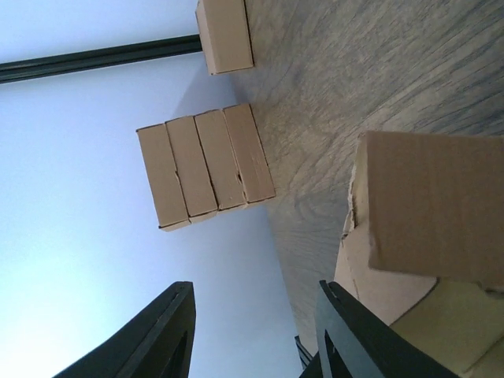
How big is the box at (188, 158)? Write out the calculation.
Physical size ≈ 19.0 cm
Edge pixels: (178, 118), (205, 219)
Size in the image = √((205 − 178)² + (219 − 118)²) = 105 px
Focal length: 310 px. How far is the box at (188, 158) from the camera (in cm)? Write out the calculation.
Depth = focal length × physical size / size in the image = 310 × 19.0 / 105 = 56.1 cm
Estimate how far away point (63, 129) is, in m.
0.678
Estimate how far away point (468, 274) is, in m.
0.093
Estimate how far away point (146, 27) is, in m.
0.654
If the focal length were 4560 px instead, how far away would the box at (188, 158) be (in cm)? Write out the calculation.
Depth = focal length × physical size / size in the image = 4560 × 19.0 / 105 = 825.1 cm
